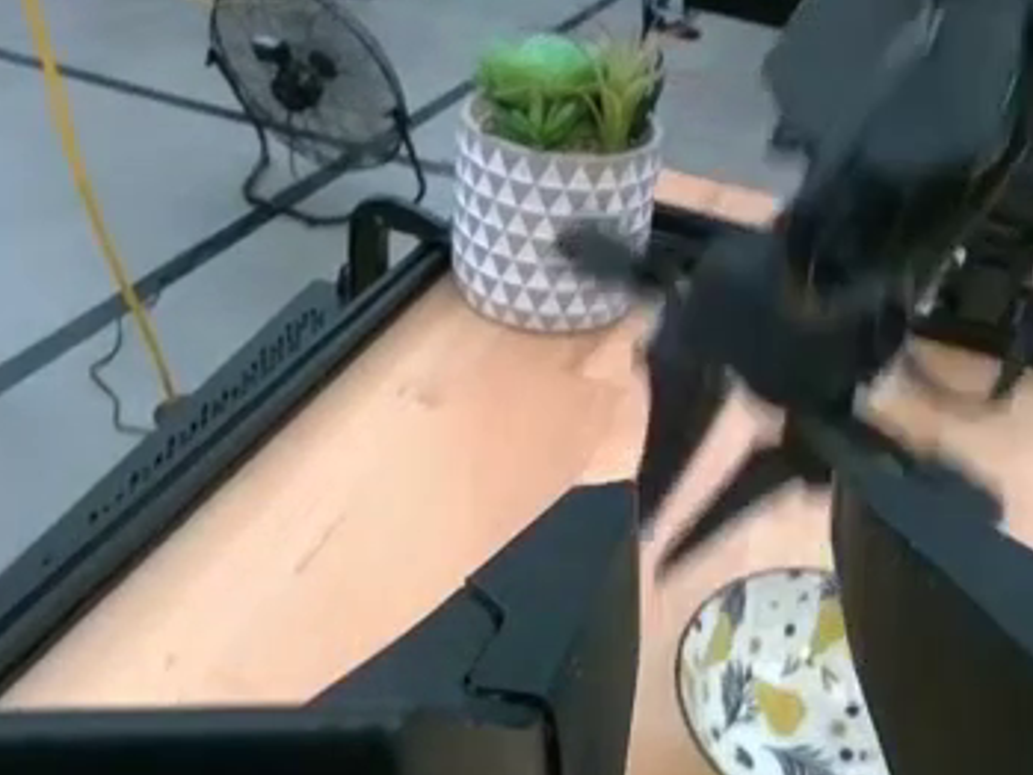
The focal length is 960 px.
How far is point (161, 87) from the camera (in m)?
3.007
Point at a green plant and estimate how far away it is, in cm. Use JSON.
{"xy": [566, 90], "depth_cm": 57.8}
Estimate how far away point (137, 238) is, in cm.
226.8
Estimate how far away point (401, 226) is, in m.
0.667
